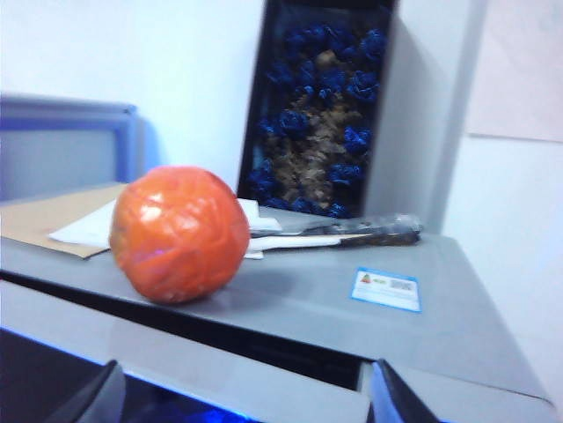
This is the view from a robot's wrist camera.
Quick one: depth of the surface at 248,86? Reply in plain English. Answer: The camera is separated from the surface at 248,86 by 789 millimetres.
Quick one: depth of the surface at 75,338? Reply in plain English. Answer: The camera is separated from the surface at 75,338 by 186 millimetres.
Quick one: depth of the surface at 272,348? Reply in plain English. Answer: The camera is separated from the surface at 272,348 by 209 millimetres.
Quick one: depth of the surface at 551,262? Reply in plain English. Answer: The camera is separated from the surface at 551,262 by 531 millimetres.
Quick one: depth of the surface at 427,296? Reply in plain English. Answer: The camera is separated from the surface at 427,296 by 274 millimetres.
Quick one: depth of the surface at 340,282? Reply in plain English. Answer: The camera is separated from the surface at 340,282 by 281 millimetres.
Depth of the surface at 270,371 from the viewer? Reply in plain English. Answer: Along the camera's viewing axis, the surface at 270,371 is 178 millimetres out.
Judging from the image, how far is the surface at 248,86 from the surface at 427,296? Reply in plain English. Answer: Taking depth into account, the surface at 248,86 and the surface at 427,296 are 621 millimetres apart.
